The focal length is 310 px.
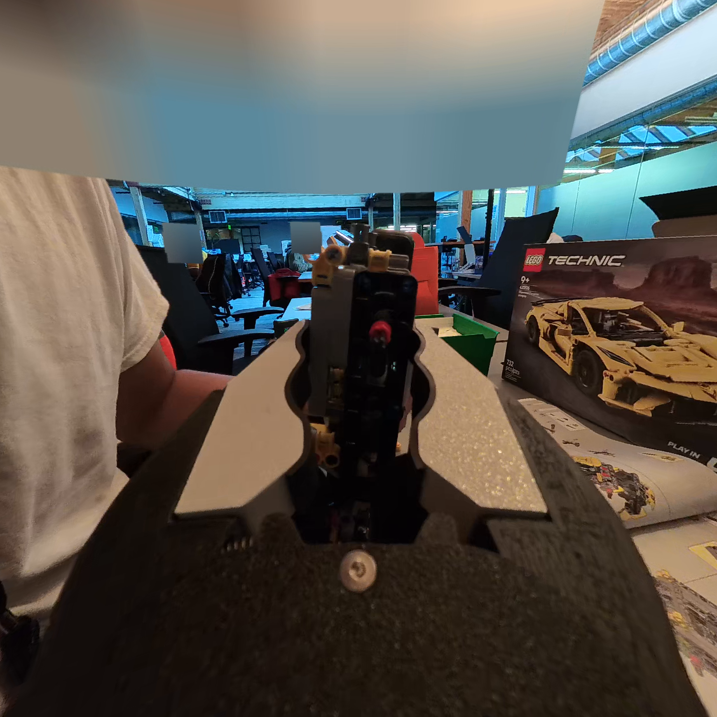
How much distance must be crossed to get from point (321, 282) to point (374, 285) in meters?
0.021

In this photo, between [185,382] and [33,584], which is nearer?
[33,584]

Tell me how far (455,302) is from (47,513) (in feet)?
12.522

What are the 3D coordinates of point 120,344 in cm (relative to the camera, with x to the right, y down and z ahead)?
(-20.5, -1.3, 27.4)

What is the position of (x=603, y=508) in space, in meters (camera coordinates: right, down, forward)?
(0.049, 0.030, 0.062)

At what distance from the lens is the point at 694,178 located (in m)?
3.172

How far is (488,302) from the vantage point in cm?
124.1

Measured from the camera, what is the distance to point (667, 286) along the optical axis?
366mm

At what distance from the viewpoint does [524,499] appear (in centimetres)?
6.3

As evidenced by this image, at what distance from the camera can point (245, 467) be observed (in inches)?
2.80

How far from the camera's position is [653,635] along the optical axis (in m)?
0.046

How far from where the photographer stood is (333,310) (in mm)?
119

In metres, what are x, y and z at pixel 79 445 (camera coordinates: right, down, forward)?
(-0.202, 0.062, 0.231)

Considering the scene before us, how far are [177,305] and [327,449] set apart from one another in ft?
3.974

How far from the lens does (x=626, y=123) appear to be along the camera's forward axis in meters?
3.923

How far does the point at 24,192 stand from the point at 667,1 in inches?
172.76

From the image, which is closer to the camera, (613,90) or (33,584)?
(33,584)

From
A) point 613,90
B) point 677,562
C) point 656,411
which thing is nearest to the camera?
point 677,562

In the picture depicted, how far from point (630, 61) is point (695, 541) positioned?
545.0cm

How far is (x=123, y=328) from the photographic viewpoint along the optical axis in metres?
0.276

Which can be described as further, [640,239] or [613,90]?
[613,90]

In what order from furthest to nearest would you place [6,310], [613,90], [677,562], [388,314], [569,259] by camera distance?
[613,90], [569,259], [677,562], [6,310], [388,314]

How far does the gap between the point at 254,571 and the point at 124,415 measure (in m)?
0.390
